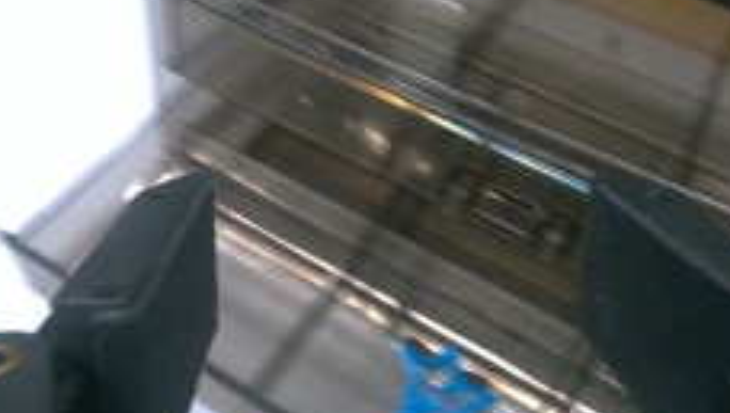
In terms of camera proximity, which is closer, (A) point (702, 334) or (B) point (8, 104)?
(A) point (702, 334)

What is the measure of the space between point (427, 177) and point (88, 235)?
0.094 meters

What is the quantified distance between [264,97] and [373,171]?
3.7 centimetres

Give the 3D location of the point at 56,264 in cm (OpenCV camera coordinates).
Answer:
(-8.1, 1.5, 17.8)

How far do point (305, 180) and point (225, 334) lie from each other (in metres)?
0.066

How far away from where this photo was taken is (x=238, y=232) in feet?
0.833

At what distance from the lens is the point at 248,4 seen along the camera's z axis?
0.184 metres

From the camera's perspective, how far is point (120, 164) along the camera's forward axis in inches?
7.70

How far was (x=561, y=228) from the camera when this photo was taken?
6.47 inches

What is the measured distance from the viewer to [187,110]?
0.702ft

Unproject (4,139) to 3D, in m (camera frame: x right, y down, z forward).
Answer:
(-0.149, -0.028, 0.276)

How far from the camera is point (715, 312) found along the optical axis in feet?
0.247

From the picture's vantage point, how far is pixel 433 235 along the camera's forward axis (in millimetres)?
197

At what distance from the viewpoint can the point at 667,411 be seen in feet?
0.279

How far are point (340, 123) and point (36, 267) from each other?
0.088 metres

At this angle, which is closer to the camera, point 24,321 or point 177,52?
point 177,52

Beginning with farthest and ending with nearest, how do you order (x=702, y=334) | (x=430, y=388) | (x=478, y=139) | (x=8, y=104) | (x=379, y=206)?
(x=8, y=104)
(x=430, y=388)
(x=379, y=206)
(x=478, y=139)
(x=702, y=334)

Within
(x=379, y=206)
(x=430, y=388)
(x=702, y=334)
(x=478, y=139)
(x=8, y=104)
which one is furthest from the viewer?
(x=8, y=104)

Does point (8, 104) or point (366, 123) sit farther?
point (8, 104)

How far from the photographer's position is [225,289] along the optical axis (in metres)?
0.245

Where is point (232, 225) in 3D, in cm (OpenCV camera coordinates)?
(-4.9, 0.7, 25.4)

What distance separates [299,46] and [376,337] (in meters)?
0.109
